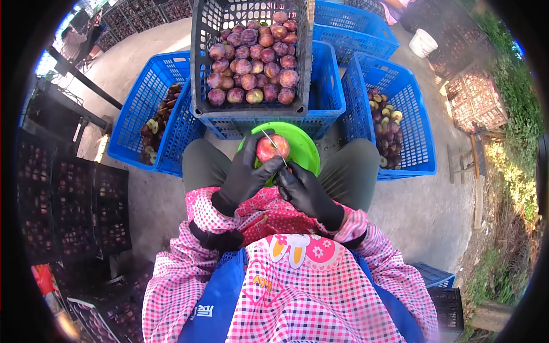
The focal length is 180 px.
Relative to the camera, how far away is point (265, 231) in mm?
355

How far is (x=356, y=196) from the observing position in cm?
42.7

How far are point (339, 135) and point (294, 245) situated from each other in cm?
70.6

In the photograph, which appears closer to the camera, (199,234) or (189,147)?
(199,234)

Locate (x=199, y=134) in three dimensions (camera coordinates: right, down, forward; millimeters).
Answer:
(-404, -200, 767)

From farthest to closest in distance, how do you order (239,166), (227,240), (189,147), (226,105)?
(226,105) → (189,147) → (227,240) → (239,166)

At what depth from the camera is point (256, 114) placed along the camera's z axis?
486 millimetres

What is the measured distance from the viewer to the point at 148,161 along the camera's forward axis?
71.9cm

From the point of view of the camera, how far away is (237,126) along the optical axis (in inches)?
25.86

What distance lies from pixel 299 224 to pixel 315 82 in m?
0.735

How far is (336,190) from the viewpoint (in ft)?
1.444

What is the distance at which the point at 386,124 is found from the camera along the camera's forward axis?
0.706m

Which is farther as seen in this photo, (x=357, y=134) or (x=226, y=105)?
(x=357, y=134)

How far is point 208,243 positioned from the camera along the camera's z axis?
304mm

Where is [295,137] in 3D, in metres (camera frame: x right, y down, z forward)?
(0.046, -0.139, 0.618)

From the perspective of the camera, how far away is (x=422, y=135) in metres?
0.594

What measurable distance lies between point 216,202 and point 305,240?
17.2 centimetres

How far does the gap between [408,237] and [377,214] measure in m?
0.291

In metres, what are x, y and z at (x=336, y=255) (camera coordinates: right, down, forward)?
(0.088, 0.130, 0.260)

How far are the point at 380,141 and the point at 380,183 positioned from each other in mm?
224

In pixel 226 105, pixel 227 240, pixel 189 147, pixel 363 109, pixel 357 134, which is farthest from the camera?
pixel 357 134

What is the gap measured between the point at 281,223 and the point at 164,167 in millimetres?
503
